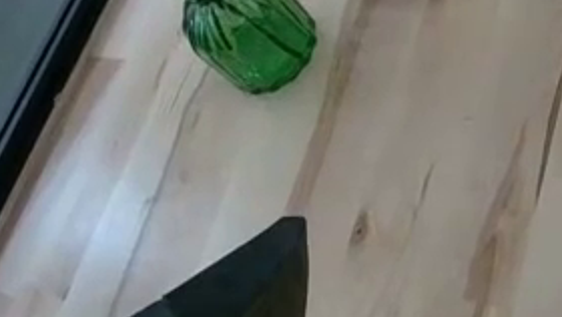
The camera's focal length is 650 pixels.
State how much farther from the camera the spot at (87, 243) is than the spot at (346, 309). About 114 millimetres
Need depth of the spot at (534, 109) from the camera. About 298 millimetres
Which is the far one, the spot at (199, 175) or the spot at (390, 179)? The spot at (199, 175)
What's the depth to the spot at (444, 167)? About 313 millimetres
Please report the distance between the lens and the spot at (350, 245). About 324 millimetres
